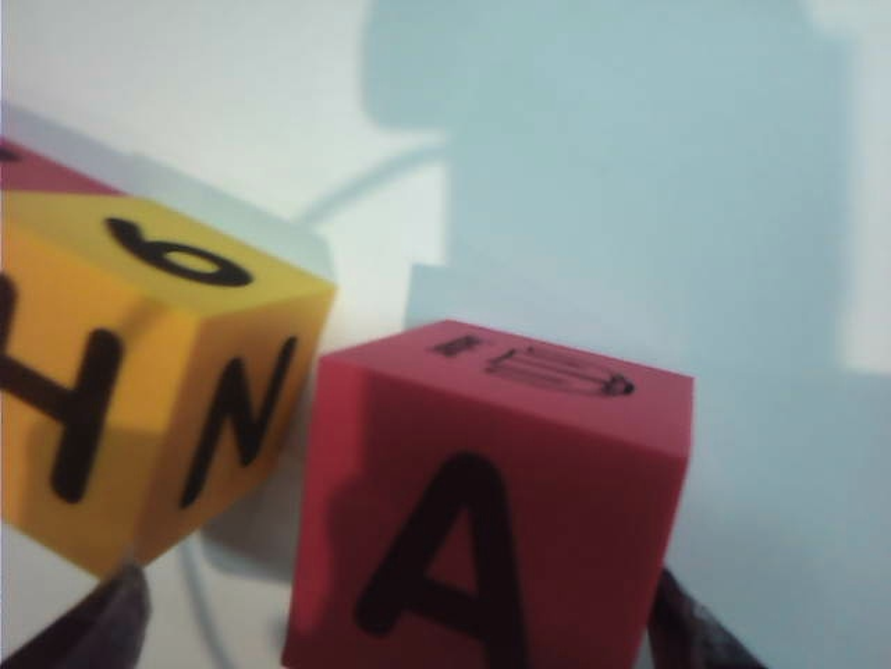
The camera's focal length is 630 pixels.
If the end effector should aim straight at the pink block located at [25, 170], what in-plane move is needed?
left 3.1 inches and up 1.7 inches

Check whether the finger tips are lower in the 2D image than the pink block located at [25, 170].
yes

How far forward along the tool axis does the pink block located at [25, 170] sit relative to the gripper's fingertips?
around 2.5 inches

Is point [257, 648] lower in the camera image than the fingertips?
yes

